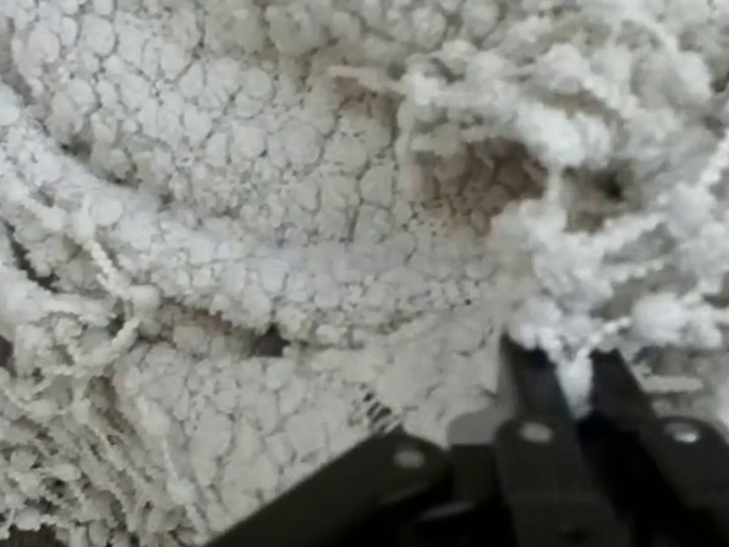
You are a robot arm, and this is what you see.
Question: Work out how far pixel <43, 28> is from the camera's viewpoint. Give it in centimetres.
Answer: I'd estimate 29 centimetres.

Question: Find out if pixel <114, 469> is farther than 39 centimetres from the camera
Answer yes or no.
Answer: no

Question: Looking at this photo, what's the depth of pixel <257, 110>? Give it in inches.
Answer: Its depth is about 10 inches.

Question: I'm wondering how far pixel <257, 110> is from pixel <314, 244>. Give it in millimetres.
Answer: They're about 43 millimetres apart.

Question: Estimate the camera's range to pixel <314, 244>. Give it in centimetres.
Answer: Close to 24 centimetres.

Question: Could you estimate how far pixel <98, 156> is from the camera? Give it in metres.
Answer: 0.29 metres, roughly.

